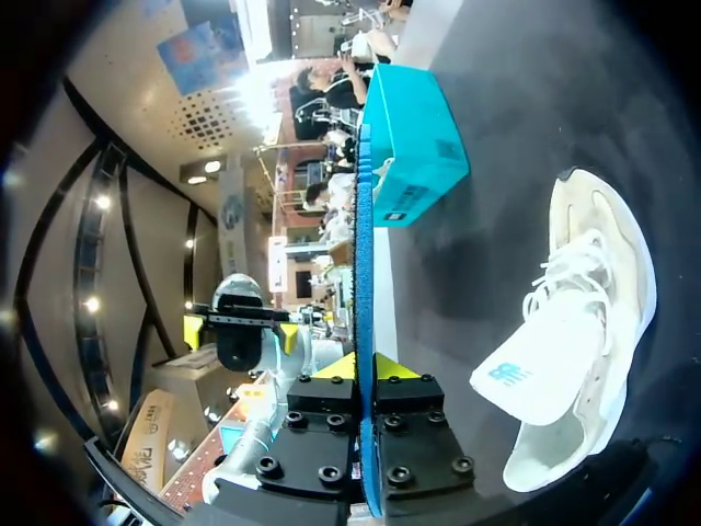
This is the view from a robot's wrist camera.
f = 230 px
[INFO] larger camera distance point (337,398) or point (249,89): Point (249,89).
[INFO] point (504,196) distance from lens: 28cm.
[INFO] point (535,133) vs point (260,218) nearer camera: Point (535,133).
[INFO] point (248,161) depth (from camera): 556cm.
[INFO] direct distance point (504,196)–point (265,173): 693cm.
